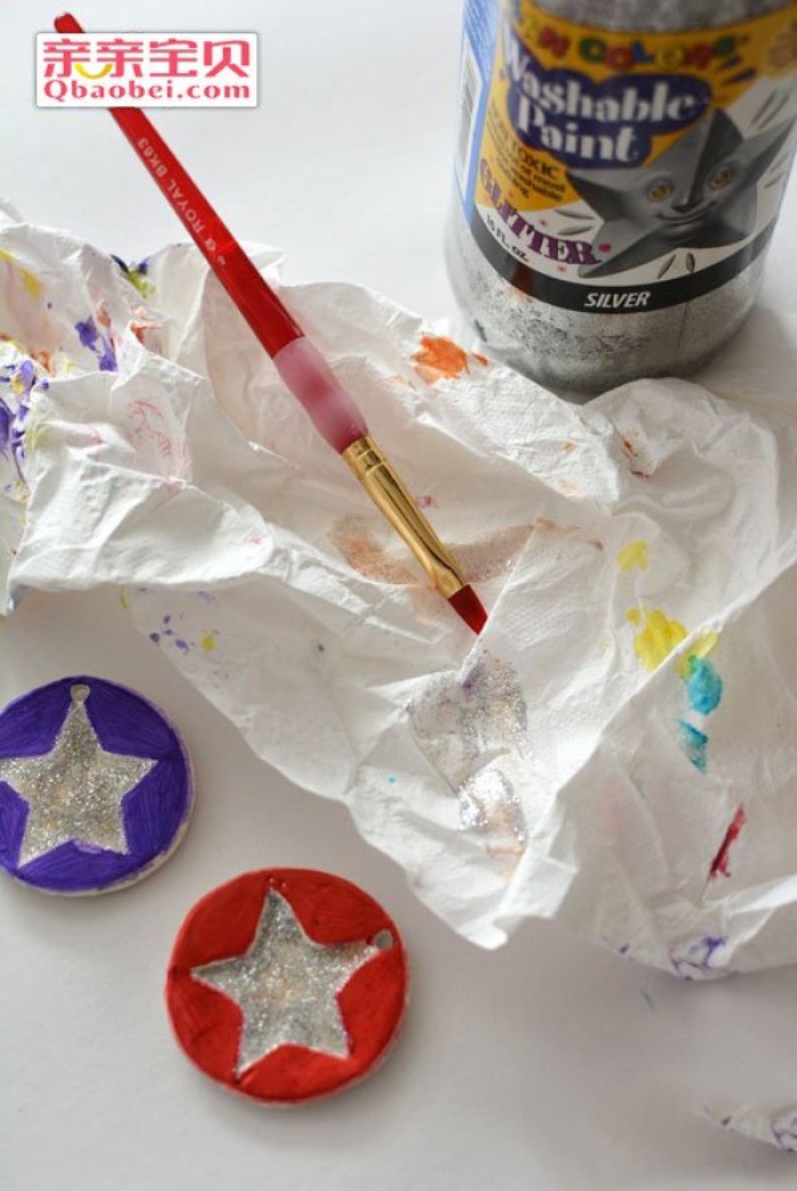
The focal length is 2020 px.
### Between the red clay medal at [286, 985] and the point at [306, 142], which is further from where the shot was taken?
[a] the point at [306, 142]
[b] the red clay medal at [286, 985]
[a] the point at [306, 142]

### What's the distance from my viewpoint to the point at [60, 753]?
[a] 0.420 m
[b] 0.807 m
[a] 0.420 m

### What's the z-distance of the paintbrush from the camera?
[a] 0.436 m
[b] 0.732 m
[a] 0.436 m

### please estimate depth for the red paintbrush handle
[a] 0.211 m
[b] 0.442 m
[b] 0.442 m

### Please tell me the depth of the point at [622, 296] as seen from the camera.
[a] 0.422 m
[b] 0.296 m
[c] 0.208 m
[a] 0.422 m

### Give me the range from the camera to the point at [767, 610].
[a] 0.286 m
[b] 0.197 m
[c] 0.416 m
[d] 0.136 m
[c] 0.416 m

